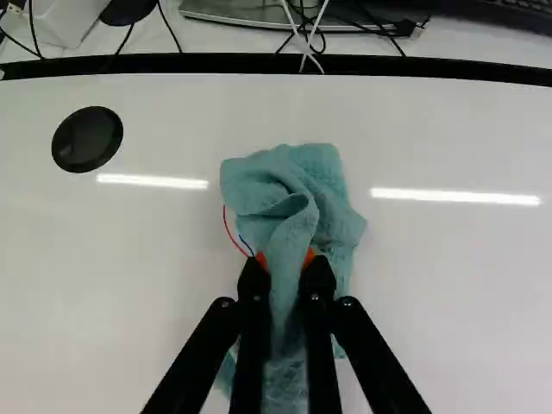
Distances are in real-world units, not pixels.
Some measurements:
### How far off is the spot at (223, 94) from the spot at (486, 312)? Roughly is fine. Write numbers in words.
Thirty-seven centimetres

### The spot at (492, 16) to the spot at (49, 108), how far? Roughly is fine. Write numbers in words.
Sixty centimetres

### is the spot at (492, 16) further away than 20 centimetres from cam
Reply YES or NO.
YES

